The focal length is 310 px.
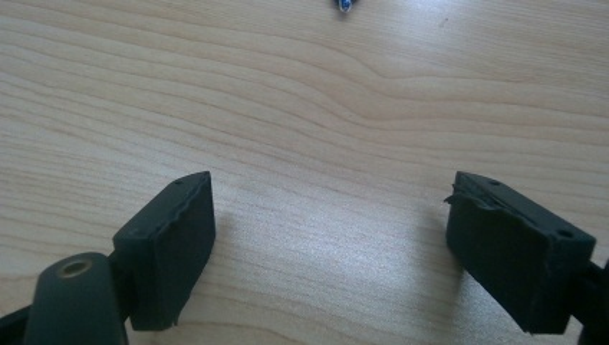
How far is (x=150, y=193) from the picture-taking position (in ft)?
0.364

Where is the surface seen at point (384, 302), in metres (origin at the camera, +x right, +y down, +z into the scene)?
(0.024, 0.039, 0.094)

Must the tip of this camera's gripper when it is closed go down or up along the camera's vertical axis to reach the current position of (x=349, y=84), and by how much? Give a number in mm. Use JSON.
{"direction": "up", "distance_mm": 45}

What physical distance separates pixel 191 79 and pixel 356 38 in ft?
0.264

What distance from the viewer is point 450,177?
114mm

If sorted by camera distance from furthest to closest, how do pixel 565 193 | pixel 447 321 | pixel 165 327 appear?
1. pixel 565 193
2. pixel 447 321
3. pixel 165 327

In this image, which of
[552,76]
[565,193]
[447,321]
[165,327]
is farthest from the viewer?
[552,76]

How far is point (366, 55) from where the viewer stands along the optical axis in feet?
0.478

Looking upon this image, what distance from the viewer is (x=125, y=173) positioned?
0.115 metres

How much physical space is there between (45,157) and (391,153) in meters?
0.132

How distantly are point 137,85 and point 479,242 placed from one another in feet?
0.465

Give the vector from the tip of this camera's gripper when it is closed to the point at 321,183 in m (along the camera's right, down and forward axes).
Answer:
(-0.003, -0.003, 0.001)

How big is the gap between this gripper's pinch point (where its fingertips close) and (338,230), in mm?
15

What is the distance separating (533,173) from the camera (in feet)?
0.378

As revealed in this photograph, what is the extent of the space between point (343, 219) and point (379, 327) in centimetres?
3.4

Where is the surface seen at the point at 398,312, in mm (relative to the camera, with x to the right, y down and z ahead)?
(28, 42, 92)

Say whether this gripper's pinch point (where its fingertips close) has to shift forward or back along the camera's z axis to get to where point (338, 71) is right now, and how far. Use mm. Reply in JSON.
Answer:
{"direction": "forward", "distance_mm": 28}

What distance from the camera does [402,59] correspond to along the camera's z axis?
5.69 inches

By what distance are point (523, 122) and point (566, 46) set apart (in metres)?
0.058

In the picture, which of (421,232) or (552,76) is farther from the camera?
(552,76)

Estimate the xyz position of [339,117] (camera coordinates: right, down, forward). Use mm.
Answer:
(15, -22, 128)

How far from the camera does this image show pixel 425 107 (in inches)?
5.14

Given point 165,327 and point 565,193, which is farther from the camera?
point 565,193

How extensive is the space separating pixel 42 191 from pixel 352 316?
11.5cm

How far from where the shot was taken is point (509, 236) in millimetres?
66

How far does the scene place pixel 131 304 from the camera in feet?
0.202
